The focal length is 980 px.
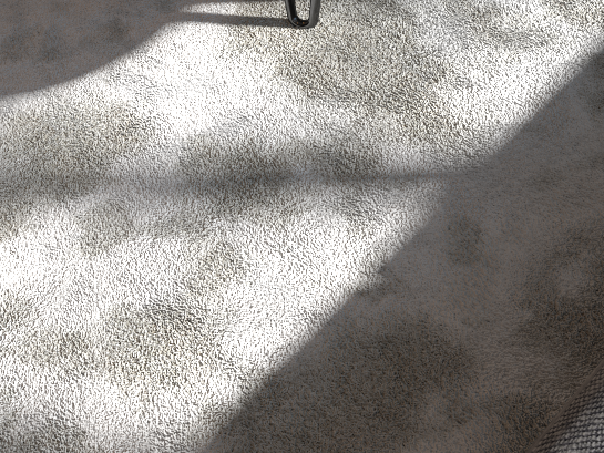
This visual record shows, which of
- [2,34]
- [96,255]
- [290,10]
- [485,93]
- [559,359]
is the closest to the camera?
[559,359]

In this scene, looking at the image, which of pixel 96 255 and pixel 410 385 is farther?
pixel 96 255

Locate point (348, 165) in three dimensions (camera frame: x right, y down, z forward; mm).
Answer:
(76, -101, 1636)

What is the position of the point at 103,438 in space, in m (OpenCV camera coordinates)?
(-0.28, 0.30, 1.36)

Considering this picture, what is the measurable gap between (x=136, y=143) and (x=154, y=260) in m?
0.28

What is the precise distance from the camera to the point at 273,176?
1.64m

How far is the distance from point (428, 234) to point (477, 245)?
0.08 metres

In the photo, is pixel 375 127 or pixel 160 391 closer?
pixel 160 391

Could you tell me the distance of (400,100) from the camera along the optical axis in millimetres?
1715

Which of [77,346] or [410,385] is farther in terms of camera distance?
[77,346]

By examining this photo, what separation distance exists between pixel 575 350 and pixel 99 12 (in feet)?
3.93

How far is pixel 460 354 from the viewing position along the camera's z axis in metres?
1.37

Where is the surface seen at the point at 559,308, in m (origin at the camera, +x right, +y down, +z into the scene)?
(0.36, 0.11, 1.40)

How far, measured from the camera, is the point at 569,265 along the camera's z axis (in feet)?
4.73

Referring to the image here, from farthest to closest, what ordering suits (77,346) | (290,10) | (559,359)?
(290,10) > (77,346) > (559,359)

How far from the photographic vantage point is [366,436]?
1.31 m

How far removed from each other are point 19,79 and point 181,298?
683 mm

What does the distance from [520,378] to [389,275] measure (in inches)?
9.8

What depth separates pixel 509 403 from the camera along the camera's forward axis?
1318mm

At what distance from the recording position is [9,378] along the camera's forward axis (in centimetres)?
145

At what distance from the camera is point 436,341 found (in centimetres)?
140

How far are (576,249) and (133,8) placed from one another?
3.42 feet

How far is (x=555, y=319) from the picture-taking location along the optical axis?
4.56 ft
